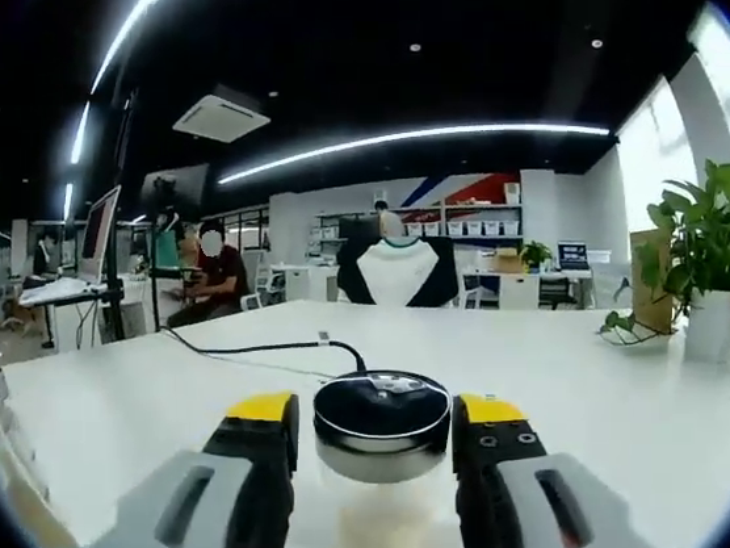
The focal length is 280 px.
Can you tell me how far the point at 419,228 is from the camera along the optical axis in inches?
200.74

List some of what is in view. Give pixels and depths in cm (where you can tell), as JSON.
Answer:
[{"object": "potted plant", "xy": [717, 268]}, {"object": "seated person", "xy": [213, 280], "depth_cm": 192.7}]

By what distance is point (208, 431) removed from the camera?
8.87 inches

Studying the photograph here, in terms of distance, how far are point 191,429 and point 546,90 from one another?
3.756 metres

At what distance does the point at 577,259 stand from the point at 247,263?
326.9 centimetres

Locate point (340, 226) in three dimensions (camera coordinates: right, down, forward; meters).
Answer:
(-0.355, -0.687, 3.983)

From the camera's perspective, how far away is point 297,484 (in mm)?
171

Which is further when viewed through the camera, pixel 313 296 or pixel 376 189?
pixel 376 189

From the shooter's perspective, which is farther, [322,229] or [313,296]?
[322,229]

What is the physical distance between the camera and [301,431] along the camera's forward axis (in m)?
0.250

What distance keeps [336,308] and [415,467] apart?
0.903 metres

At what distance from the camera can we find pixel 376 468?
78 millimetres

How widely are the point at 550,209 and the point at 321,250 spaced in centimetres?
462.3

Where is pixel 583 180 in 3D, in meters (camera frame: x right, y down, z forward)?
(3.984, -1.713, 3.684)

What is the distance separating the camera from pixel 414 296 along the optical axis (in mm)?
1016

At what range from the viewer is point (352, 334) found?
2.075 ft

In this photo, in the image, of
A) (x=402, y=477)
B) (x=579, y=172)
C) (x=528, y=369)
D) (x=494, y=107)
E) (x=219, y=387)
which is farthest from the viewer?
(x=579, y=172)

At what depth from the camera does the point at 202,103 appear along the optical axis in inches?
82.63
